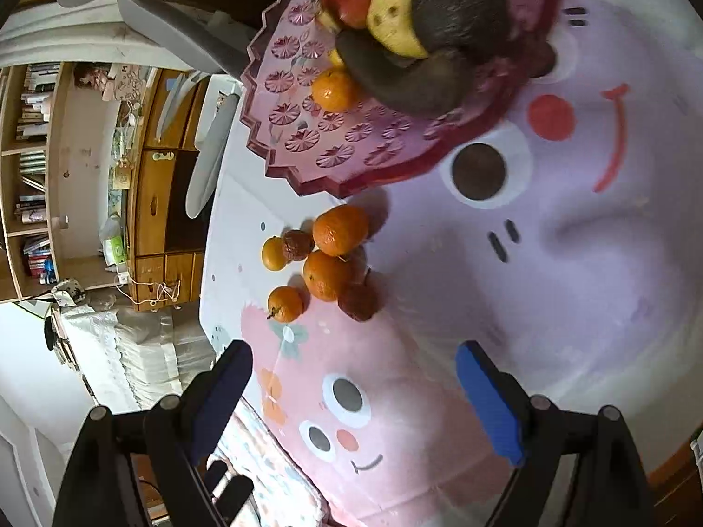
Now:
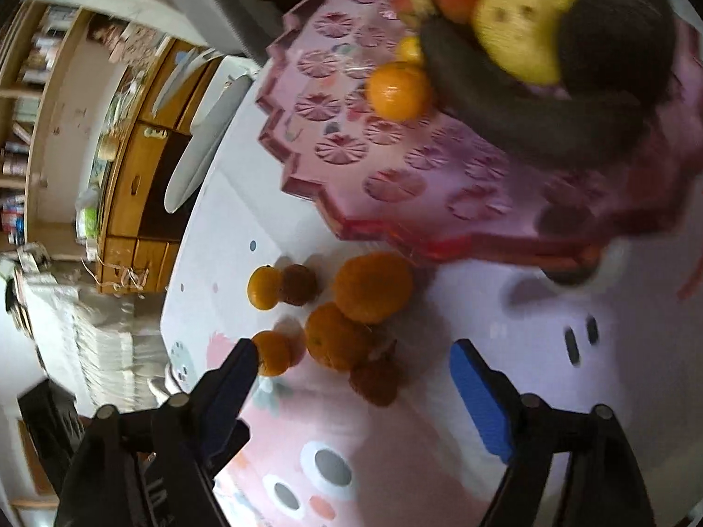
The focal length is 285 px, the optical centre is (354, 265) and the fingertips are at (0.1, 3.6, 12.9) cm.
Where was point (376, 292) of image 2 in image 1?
[342, 233]
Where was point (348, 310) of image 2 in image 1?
[328, 251]
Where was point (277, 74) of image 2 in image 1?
[251, 97]
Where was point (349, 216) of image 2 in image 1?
[304, 183]
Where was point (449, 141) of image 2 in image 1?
[375, 116]
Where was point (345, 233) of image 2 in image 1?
[302, 194]
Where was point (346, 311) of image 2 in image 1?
[326, 251]
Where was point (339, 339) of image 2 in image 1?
[324, 271]
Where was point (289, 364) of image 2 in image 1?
[302, 310]
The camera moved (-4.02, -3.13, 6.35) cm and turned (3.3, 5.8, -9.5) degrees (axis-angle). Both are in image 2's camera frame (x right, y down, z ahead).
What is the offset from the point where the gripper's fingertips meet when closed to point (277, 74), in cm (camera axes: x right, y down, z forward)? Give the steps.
Match in image 1: (251, 97)
Lens distortion: too large to triangulate
Depth by eye: about 15.8 cm
Right of the camera: about -5.3 cm
Down from the camera: about -13.1 cm
Offset = (right, down, depth) - fingertips = (-5.3, -13.1, 15.8) - (0.1, 3.6, 12.9) = (-5.4, -16.7, 2.9) cm
Is that point where the fingertips would close? no
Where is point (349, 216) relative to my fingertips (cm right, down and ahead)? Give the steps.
Match in image 1: (304, 183)
Lens distortion: small
Without the rotation = (304, 183) rotated by (-3.3, -5.8, 9.5) degrees = (288, 189)
Parallax in x = 288 - 349 = -61 px
Pixels from centre = 288 - 354 = -66 px
Depth = (focal length * move right - pixels from centre * move ahead) / parallax = (285 * (-4.02) - (-66) * 6.35) / (-61) = (-1145.7 - (-419.1)) / (-61) = -726.6 / (-61) = 11.9 cm
Right of the camera = (x - centre x) * depth / focal length = (349 - 354) * 11.9 / 285 = -0.2 cm
Down from the camera = (y - centre y) * depth / focal length = (216 - 265) * 11.9 / 285 = -2.0 cm
Offset = (right, down, depth) - fingertips = (-0.2, -2.0, 11.9) - (0.1, 3.6, 12.9) = (-0.3, -5.6, -1.0) cm
Is that point where the fingertips would close? no
